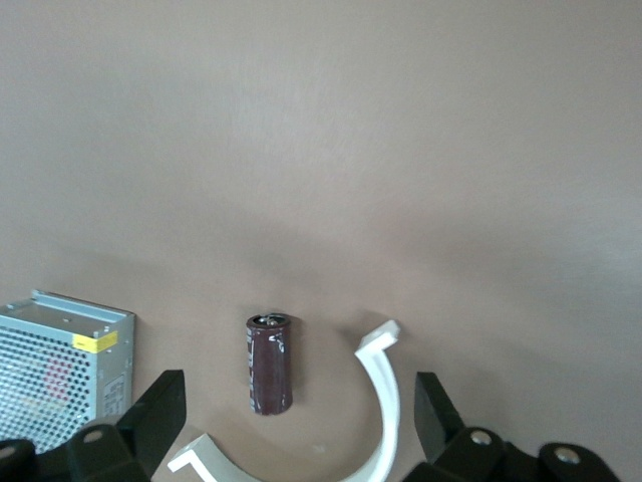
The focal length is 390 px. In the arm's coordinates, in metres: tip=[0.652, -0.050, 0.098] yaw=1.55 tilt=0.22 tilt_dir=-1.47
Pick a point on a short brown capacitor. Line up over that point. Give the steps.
Short brown capacitor: at (268, 330)
Where the gripper would land: (341, 320)
Offset right in the picture ≈ -0.044 m
Offset up in the picture ≈ -0.003 m
Picture right, in the arm's axes = (cos(yaw), sin(yaw)) = (cos(1.55), sin(1.55)) = (0.021, 1.000)
Picture up, in the arm's axes = (-sin(yaw), cos(yaw)) = (-1.000, 0.021)
Move = offset right * picture right + offset up * picture up = -0.044 * (0.021, 1.000) + (-0.003) * (-1.000, 0.021) = (0.002, -0.044) m
Target = tip + move = (0.652, -0.050) + (0.002, -0.044) = (0.654, -0.094) m
Distance to move = sqrt(0.002^2 + (-0.044)^2) = 0.044 m
Already lined up (within 0.02 m)? 0.044 >= 0.02, so no
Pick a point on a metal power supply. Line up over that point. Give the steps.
Metal power supply: at (65, 346)
Where the gripper would land: (341, 320)
Offset right in the picture ≈ -0.192 m
Offset up in the picture ≈ -0.018 m
Picture right, in the arm's axes = (cos(yaw), sin(yaw)) = (cos(1.55), sin(1.55)) = (0.021, 1.000)
Picture up, in the arm's axes = (-sin(yaw), cos(yaw)) = (-1.000, 0.021)
Move = offset right * picture right + offset up * picture up = -0.192 * (0.021, 1.000) + (-0.018) * (-1.000, 0.021) = (0.014, -0.192) m
Target = tip + move = (0.652, -0.050) + (0.014, -0.192) = (0.666, -0.242) m
Distance to move = sqrt(0.014^2 + (-0.192)^2) = 0.193 m
Already lined up (within 0.02 m)? 0.193 >= 0.02, so no
